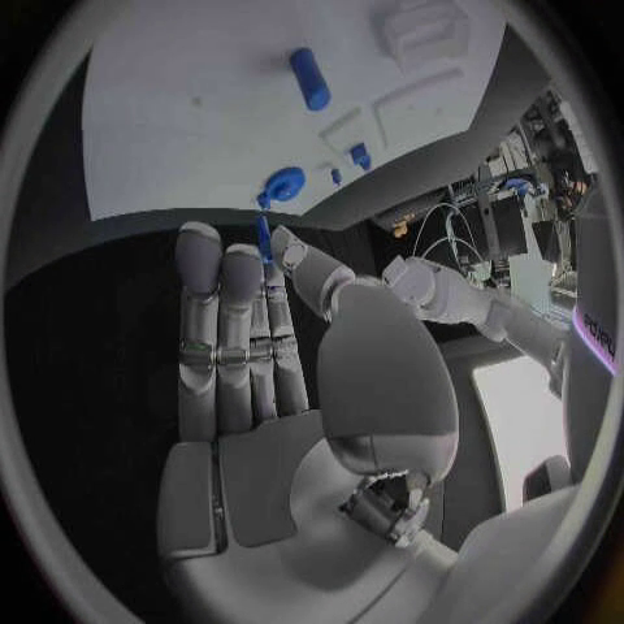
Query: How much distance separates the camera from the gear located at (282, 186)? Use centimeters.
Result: 22.8 cm
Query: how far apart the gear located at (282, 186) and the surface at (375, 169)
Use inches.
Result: 7.7 in
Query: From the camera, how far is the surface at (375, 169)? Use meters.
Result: 0.287 m
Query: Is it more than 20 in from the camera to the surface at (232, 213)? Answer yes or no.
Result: no
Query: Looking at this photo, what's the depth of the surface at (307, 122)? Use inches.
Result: 5.5 in
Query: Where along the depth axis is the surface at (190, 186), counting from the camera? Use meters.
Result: 0.152 m
